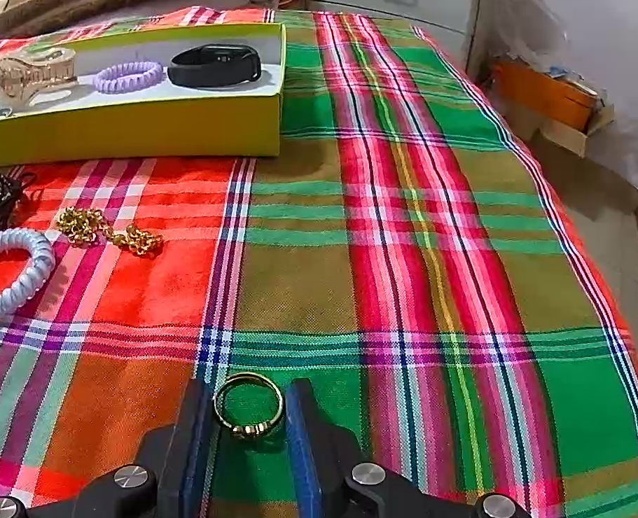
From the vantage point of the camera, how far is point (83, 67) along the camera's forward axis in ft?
0.971

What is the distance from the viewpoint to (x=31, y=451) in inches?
3.89

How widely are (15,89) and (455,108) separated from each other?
1.044 feet

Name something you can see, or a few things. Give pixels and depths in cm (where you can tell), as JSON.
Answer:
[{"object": "gold ring", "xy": [250, 410]}, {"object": "yellow-green tray", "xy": [78, 138], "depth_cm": 19.4}, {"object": "gold chain", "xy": [106, 232]}]

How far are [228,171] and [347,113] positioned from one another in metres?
0.092

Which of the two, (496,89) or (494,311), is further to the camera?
(496,89)

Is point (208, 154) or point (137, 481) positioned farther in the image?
point (208, 154)

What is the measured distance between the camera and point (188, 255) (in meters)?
0.164

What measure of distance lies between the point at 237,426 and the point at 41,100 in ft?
0.955

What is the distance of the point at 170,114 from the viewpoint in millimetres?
190

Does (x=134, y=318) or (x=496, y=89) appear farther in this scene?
(x=496, y=89)

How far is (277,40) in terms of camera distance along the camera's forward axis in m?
0.300

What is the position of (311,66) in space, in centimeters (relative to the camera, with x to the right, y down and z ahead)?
(-0.1, -14.9, 31.2)

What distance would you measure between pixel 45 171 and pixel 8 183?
0.026 m

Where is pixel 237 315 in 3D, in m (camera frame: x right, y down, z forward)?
(-0.028, 0.019, 0.145)

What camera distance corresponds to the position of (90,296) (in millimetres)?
145

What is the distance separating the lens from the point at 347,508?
0.070 m

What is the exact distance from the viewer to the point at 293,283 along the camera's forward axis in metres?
0.158
